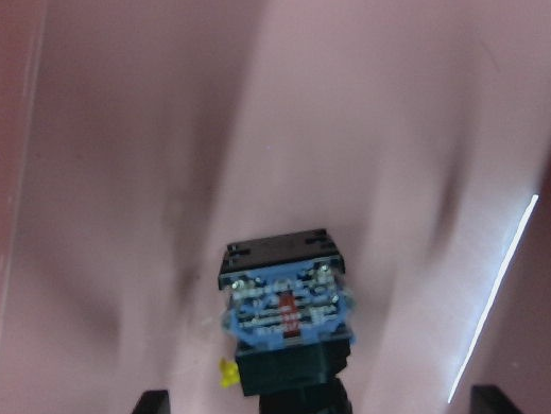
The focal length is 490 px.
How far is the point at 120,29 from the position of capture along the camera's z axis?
140 millimetres

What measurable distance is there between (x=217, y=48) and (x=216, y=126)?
22mm

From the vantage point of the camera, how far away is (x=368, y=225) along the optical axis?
159 mm

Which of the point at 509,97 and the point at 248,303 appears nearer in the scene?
the point at 248,303

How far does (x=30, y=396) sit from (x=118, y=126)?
97 mm

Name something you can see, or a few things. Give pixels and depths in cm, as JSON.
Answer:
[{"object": "button", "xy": [285, 315], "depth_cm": 13.1}]

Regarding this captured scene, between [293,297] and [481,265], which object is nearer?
[293,297]

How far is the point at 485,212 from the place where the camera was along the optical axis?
0.160m

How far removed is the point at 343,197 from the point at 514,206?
5.6 centimetres

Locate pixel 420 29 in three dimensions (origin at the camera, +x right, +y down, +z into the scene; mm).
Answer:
(43, -52, 146)

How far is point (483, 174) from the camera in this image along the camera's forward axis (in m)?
0.157

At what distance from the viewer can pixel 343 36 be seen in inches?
5.71

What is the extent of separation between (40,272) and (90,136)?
1.83 inches

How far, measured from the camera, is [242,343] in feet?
0.446

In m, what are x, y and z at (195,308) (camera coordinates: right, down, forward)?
(-0.026, 0.033, 0.161)

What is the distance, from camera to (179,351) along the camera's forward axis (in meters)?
0.164

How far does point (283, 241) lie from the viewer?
0.148 m
